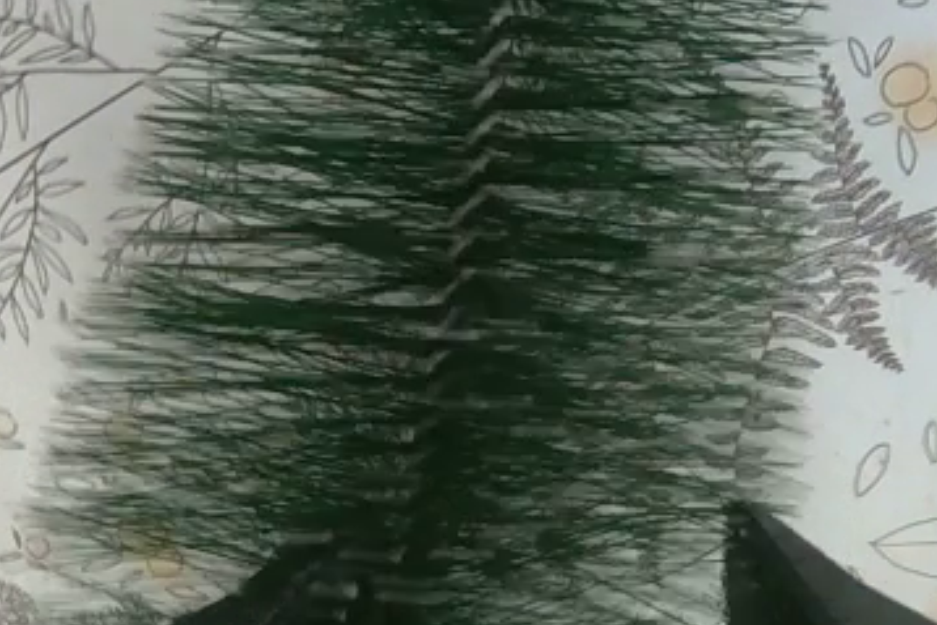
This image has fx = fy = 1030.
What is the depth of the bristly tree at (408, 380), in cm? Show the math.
Real size ≈ 13.8 cm
Edge pixels: (78, 355), (744, 407)
Size in pixels = √((744 − 78)² + (407 − 355)²) = 668 px
Depth = focal length × real size / size in pixels = 1030 × 13.8 / 668 = 21.3 cm
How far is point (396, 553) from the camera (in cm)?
21.6
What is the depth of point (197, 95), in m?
0.197
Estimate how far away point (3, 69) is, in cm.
19.7
